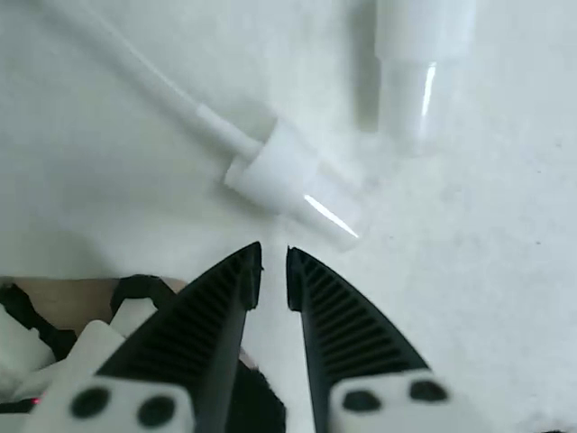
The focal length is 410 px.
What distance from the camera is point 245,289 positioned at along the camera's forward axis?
122mm

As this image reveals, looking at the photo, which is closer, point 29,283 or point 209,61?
point 209,61

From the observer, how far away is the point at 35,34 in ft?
0.436

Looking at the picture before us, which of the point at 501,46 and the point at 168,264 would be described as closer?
the point at 501,46

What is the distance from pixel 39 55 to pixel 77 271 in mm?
87

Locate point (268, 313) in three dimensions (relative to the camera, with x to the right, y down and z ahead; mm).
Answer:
(-13, 44, 184)

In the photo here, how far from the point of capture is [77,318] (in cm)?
19.0

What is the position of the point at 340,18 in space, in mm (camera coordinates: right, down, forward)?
(14, -64, 131)

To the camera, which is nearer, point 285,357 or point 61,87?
point 61,87

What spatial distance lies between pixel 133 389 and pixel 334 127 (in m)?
0.105

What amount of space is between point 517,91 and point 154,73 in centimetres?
12.5

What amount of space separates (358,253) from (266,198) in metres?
0.050

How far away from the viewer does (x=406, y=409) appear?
2.90 inches

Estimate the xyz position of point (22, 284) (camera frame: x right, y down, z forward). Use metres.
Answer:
(-0.120, 0.030, 0.179)

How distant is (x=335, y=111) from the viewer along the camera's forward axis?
0.144 meters

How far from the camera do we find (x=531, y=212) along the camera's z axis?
16.3cm

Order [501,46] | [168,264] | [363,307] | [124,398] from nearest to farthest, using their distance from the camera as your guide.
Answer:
[124,398] → [363,307] → [501,46] → [168,264]

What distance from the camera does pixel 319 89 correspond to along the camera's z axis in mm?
141

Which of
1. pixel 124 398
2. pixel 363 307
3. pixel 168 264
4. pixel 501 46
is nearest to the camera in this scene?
pixel 124 398

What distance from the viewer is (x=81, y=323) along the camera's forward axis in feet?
0.626

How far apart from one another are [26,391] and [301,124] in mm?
151

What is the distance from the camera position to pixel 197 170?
0.154m

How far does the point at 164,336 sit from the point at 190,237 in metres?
0.075
